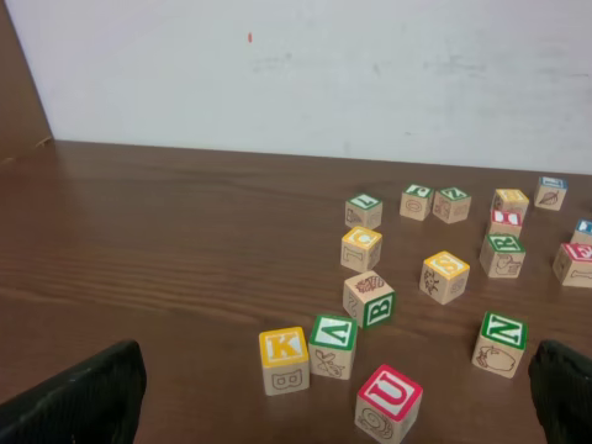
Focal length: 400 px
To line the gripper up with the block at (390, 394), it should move 3.4 cm right and 12.6 cm down.
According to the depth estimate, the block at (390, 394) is 23.9 cm from the camera.
